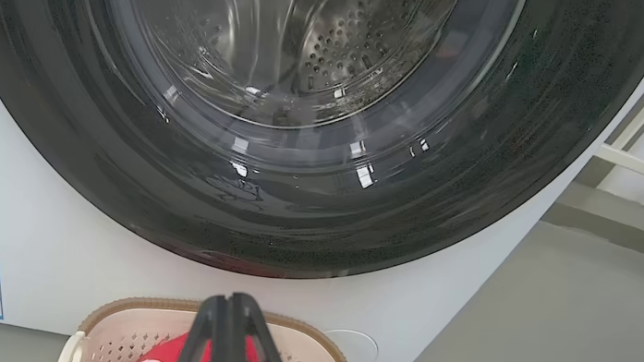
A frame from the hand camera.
Need the closer of point (256, 214) and point (317, 334) to the camera. point (256, 214)
I'd like the distance from the camera to point (166, 349). 14.5 in
Looking at this photo, would you say point (247, 263) is nearer to the camera than point (307, 317)? yes
What distance is point (523, 189) from the camera at? 15.1 in
How far is point (251, 259) from me, looking through this camera? 15.1 in
Distance of point (166, 349) relative to point (251, 259)? 4.3 in
